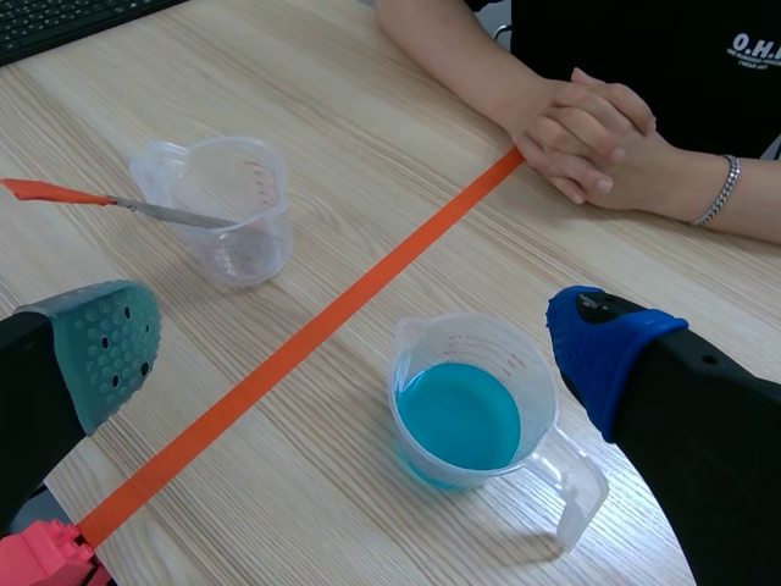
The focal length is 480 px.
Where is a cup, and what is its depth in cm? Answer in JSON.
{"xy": [228, 177], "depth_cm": 38.1}
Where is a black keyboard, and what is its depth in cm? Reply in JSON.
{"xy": [33, 25], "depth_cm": 56.0}
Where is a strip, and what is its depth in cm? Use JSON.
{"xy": [221, 415], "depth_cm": 33.0}
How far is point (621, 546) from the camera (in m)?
0.296
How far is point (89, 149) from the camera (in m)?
0.470
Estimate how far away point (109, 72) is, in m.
0.540
